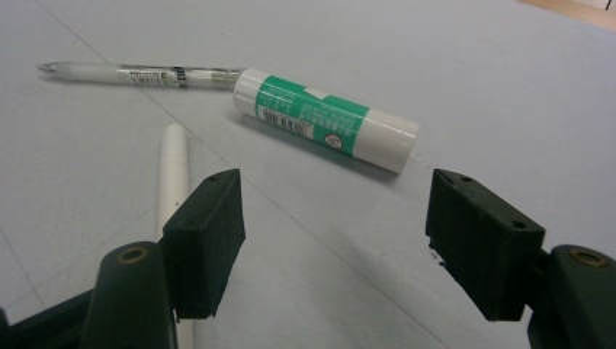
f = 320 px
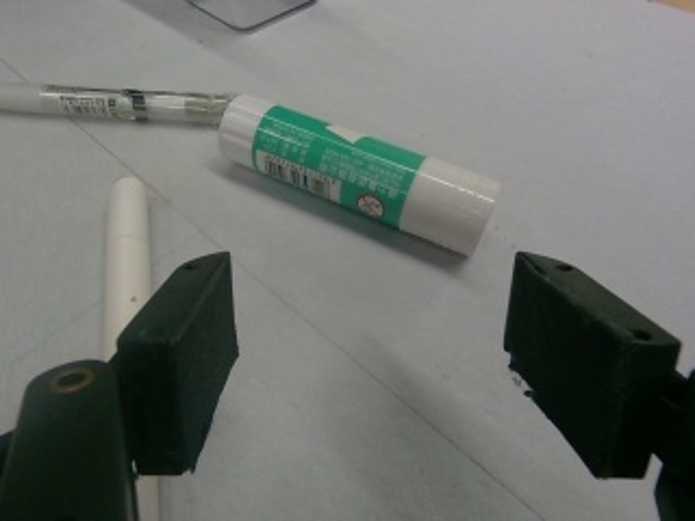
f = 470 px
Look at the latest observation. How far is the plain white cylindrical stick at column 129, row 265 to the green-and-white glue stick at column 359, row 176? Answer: About 7.6cm, straight-line.
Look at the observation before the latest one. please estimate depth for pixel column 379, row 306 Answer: Estimated at 12.2cm.
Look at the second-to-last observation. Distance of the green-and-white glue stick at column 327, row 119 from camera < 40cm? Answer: Yes.
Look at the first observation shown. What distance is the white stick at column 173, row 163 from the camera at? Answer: 14.9cm or so.
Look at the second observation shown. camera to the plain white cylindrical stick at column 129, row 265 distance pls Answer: The camera is 13.7cm from the plain white cylindrical stick at column 129, row 265.
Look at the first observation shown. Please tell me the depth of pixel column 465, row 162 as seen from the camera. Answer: 16.8cm, roughly.
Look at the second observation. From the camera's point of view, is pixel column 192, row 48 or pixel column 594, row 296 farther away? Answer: Farther: pixel column 192, row 48
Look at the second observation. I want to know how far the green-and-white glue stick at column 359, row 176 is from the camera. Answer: Looks like 15.4cm.
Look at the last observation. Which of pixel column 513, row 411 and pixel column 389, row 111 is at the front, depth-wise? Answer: Pixel column 513, row 411 is nearer the lens.
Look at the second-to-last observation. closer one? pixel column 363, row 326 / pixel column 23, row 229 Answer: Pixel column 363, row 326 is nearer.
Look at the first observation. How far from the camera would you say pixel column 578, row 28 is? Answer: Somewhere near 25.5cm.
